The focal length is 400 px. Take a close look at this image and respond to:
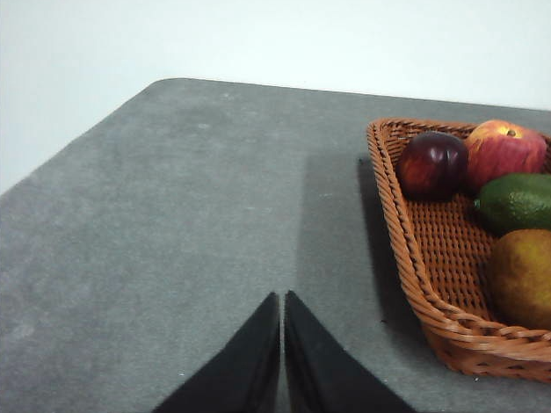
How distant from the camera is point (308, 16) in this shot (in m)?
0.639

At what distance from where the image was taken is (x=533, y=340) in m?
0.186

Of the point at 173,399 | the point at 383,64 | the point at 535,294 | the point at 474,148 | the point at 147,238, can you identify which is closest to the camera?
the point at 173,399

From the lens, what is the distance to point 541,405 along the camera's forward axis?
0.221m

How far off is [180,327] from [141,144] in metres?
0.281

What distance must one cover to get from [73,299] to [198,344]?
0.093m

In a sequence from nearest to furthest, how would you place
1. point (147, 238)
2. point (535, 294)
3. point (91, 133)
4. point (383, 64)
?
point (535, 294), point (147, 238), point (91, 133), point (383, 64)

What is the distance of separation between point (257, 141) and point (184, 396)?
1.465 ft

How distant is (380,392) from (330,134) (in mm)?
489

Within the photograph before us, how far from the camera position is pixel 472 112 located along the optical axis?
651 millimetres

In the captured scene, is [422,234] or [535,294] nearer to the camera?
[535,294]

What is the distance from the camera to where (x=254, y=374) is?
7.8 centimetres

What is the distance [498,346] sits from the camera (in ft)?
0.601

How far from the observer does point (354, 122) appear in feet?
1.913

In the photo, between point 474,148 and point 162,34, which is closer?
point 474,148

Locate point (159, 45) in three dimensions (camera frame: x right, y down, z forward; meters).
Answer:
(-0.195, -0.272, 0.680)

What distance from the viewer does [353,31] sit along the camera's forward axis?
646 mm

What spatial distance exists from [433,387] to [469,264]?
4.57 inches

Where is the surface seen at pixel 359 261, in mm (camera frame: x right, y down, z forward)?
(67, 44, 317)

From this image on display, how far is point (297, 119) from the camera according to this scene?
579 mm

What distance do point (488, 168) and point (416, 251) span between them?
0.174 m

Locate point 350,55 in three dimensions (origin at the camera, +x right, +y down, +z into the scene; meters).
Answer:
(0.125, -0.252, 0.666)

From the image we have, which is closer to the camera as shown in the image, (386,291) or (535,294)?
(535,294)
